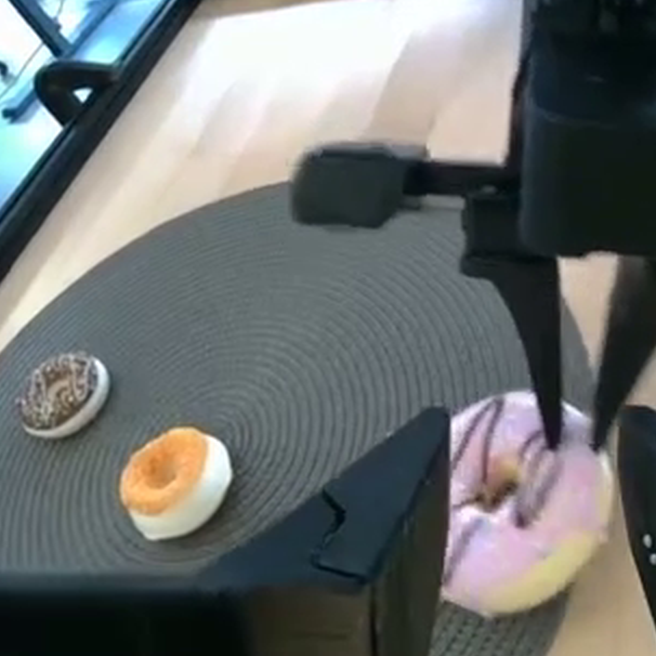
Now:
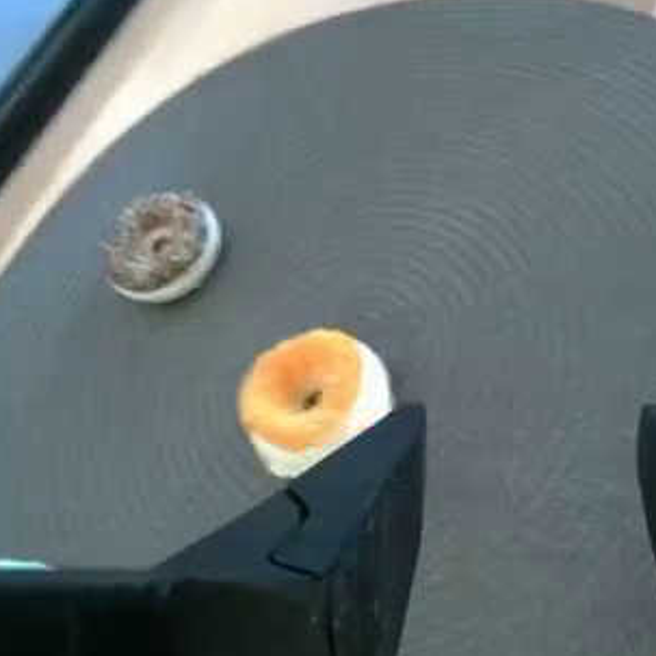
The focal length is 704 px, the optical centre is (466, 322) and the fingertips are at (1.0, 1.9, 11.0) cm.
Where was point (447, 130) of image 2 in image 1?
[274, 281]
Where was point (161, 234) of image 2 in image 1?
[61, 385]
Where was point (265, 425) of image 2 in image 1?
[138, 501]
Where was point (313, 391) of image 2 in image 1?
[171, 471]
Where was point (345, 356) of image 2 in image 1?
[194, 443]
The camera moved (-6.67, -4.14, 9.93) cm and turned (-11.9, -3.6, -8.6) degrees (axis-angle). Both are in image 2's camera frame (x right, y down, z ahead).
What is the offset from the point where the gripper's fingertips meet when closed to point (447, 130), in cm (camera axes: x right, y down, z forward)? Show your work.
In image 1: (274, 281)
Lens distortion: small
With the camera's turn undone = (274, 281) rotated by (11.9, 3.6, 8.6) degrees = (334, 106)
Shift in x = 334 - 447 = -113 px
Pixels from centre = 334 - 466 = -132 px
Depth = (focal length * move right - pixels from centre * move ahead) / shift = (704 * (-6.67) - (-132) * 9.93) / (-113) = (-4695.68 - (-1310.76)) / (-113) = -3384.92 / (-113) = 30.0 cm
Right of the camera = (x - centre x) * depth / focal length = (447 - 466) * 30.0 / 704 = -0.8 cm
Down from the camera = (y - centre y) * depth / focal length = (130 - 322) * 30.0 / 704 = -8.2 cm
Offset = (right, down, depth) - fingertips = (-0.8, -8.2, 30.0) - (1.0, 1.9, 11.0) = (-1.8, -10.1, 19.0) cm
Between the fingers? no
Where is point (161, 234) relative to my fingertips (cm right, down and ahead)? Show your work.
In image 1: (61, 385)
Lens distortion: small
With the camera's turn undone = (61, 385) rotated by (11.9, 3.6, 8.6) degrees = (120, 182)
Shift in y = 182 - 234 = -52 px
Pixels from centre = 182 - 322 = -140 px
Depth = (focal length * move down - pixels from centre * move ahead) / shift = (704 * (-4.14) - (-140) * 9.93) / (-52) = (-2914.56 - (-1390.2)) / (-52) = -1524.36 / (-52) = 29.3 cm
Right of the camera ~ -12.8 cm
Down from the camera ~ -3.7 cm
Offset = (right, down, depth) - fingertips = (-12.8, -3.7, 29.3) - (1.0, 1.9, 11.0) = (-13.8, -5.6, 18.3) cm
Between the fingers? no
